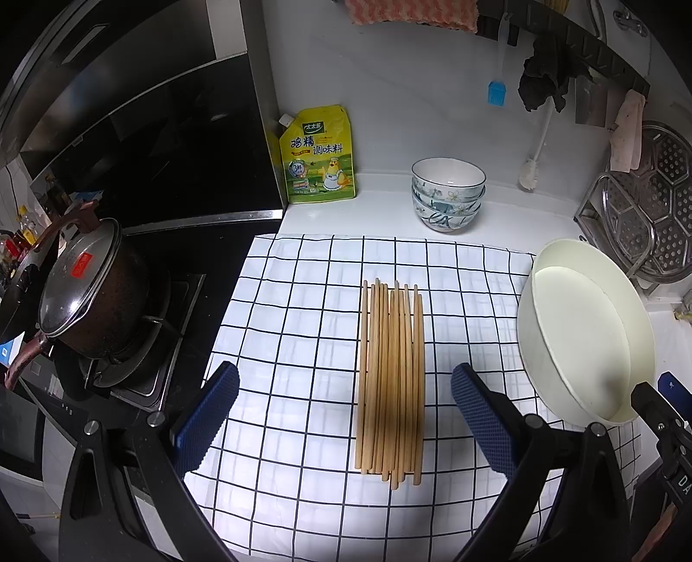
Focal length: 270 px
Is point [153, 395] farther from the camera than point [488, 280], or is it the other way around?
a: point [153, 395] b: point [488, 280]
b: point [488, 280]
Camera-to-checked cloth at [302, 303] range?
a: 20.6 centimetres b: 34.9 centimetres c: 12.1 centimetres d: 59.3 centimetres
b: 34.9 centimetres
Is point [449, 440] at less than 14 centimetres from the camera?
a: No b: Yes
a: No
